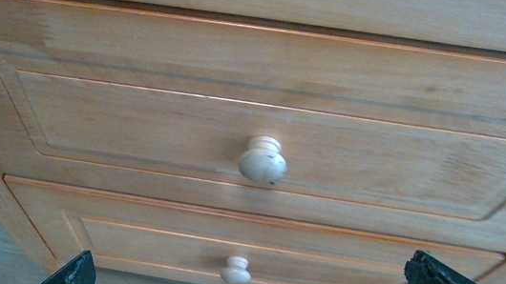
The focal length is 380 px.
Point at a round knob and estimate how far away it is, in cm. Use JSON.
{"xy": [262, 159], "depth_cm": 19.5}
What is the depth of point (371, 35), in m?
0.153
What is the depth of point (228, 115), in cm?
19.7
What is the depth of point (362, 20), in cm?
14.6
